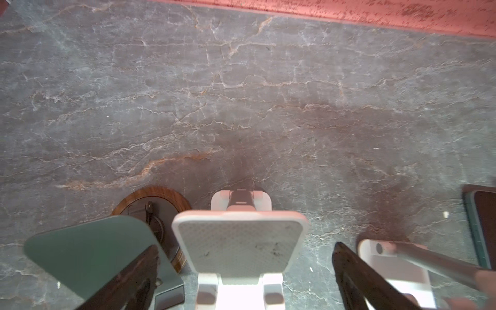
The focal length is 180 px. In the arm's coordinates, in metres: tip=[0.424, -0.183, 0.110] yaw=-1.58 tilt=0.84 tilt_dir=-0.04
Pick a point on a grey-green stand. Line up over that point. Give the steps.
Grey-green stand: pixel (93, 247)
Where the gripper would land: (244, 254)
Gap right in the image ≈ -0.094 m
Gap up in the image ≈ 0.002 m
Image right, in the arm's axes = (cos(yaw), sin(yaw)) = (cos(-1.58), sin(-1.58)) = (-0.009, -1.000)
Image up, in the arm's axes = (-sin(yaw), cos(yaw)) = (1.000, -0.009)
Move = gap right · image right + gap up · image up = -0.094 · (-0.009, -1.000) + 0.002 · (1.000, -0.009) = (0.003, 0.094) m
Target = tip + move = (0.424, -0.183) + (0.003, 0.094) = (0.427, -0.089) m
Length of the move = √(0.003² + 0.094²) = 0.094 m
Lined up to begin with (within 0.02 m)? 0.094 ≥ 0.02, so no
